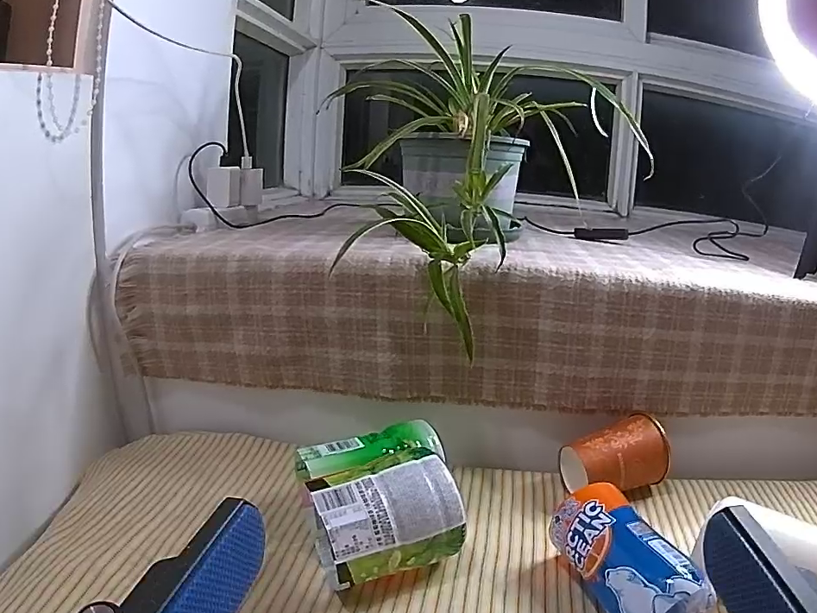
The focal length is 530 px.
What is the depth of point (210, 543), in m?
0.088
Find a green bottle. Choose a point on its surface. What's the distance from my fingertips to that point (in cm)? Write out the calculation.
Where the fingertips would meet: at (479, 496), depth ≈ 13.1 cm
Green bottle: at (307, 463), depth ≈ 38.3 cm
Forward = object depth - fingertip depth = 38.3 - 13.1 = 25.2 cm
Right of the fingertips ≈ -13.0 cm
Down from the fingertips ≈ 4.5 cm
Straight-line distance = sqrt(forward^2 + right^2 + down^2) = sqrt(25.2^2 + (-13.0)^2 + 4.5^2) = 28.7 cm
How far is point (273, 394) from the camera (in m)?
0.500
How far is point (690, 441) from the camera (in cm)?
50.4
